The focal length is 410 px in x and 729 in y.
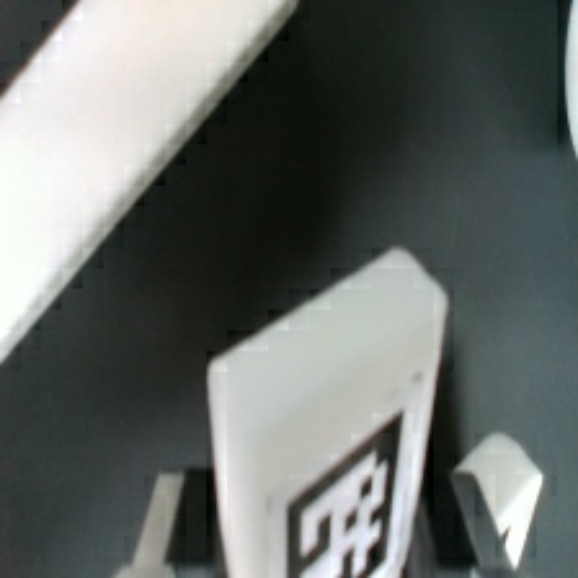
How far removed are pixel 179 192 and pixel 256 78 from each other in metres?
0.027

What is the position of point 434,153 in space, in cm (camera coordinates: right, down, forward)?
(4.0, -2.1, 11.6)

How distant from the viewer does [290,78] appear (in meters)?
0.110

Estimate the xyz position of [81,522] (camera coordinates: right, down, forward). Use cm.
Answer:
(-6.3, 4.0, 12.1)

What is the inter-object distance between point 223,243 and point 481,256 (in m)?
0.075

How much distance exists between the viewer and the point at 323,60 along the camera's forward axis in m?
0.110

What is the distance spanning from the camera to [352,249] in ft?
0.384

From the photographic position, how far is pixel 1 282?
3.18 inches

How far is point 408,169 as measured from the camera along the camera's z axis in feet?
0.379

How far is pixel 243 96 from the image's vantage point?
11.0 cm

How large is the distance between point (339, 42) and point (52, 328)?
9.0 centimetres

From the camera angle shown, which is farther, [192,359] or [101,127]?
[192,359]

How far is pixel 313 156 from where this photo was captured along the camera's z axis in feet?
0.370

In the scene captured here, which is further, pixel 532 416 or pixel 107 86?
pixel 532 416

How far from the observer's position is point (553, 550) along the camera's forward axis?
0.135m

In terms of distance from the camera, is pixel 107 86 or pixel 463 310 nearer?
pixel 107 86

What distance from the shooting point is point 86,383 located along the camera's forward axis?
0.380ft

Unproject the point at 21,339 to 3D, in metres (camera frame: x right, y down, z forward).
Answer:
(-0.075, 0.009, 0.113)

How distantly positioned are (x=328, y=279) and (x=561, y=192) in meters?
0.070

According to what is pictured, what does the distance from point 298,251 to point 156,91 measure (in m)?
0.048
